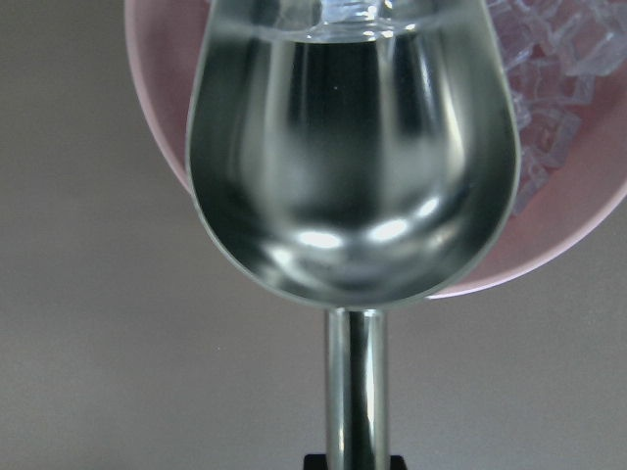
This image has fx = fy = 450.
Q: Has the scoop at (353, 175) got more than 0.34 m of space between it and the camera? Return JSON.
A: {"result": false}
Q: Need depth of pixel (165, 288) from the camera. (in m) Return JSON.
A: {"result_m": 0.259}
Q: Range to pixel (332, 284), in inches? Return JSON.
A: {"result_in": 5.2}
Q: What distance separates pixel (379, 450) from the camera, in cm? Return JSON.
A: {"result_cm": 11.6}
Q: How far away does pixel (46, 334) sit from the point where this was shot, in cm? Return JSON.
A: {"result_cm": 25.9}
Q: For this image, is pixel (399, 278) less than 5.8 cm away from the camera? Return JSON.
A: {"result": false}
